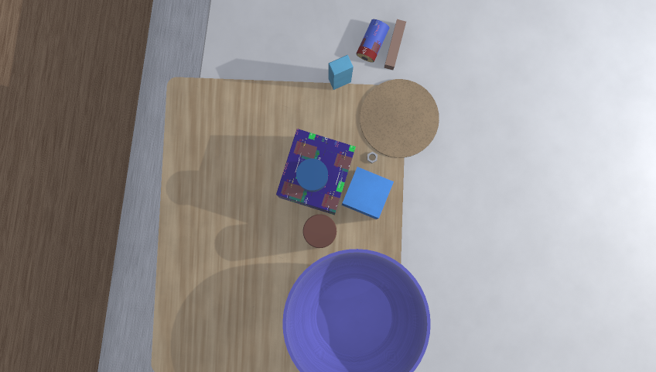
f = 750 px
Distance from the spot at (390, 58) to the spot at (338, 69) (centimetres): 10.3
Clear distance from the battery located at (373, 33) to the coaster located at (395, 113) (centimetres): 2.9
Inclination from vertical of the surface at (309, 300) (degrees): 34
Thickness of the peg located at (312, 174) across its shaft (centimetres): 3.8
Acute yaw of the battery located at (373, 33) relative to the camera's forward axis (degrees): 24
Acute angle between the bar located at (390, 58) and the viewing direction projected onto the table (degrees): 14
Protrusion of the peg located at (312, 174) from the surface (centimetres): 2.8
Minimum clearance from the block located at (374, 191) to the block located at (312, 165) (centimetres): 0.5
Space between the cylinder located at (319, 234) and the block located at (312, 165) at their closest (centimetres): 0.6
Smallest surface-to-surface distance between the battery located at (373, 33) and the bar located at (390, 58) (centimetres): 0.6
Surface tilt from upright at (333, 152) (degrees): 90
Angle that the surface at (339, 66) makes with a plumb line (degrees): 89
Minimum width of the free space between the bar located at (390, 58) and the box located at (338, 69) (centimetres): 4.8
